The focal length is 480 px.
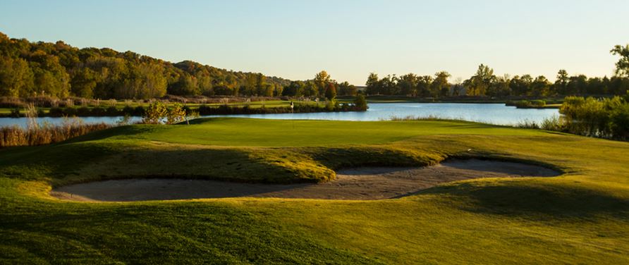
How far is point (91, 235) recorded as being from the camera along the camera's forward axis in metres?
7.43

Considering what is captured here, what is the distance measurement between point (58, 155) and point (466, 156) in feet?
47.8

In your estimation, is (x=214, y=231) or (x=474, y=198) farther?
(x=474, y=198)

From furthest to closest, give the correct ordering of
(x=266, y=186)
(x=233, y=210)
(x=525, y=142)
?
(x=525, y=142), (x=266, y=186), (x=233, y=210)

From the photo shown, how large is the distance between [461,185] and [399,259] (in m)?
6.27

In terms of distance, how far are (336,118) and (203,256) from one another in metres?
57.7

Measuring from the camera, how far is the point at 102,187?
1356cm

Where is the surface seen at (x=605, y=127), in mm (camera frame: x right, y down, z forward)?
(20613, -325, 34344)

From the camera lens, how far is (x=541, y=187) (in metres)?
11.7

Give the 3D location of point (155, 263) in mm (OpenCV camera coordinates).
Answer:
(-2108, 1744, 6426)

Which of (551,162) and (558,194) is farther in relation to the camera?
(551,162)

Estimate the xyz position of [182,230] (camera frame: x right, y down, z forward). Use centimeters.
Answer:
(-210, 155, 769)

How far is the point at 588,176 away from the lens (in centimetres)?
1374

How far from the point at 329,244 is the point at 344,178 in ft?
24.8

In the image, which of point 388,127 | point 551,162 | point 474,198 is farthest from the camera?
point 388,127

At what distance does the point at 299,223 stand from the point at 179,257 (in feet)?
7.64

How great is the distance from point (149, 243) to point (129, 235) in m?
0.55

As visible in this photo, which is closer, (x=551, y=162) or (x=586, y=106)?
(x=551, y=162)

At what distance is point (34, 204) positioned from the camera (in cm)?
958

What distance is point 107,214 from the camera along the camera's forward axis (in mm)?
8570

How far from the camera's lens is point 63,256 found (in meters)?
6.66

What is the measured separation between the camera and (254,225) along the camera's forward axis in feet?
26.5

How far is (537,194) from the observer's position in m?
11.2
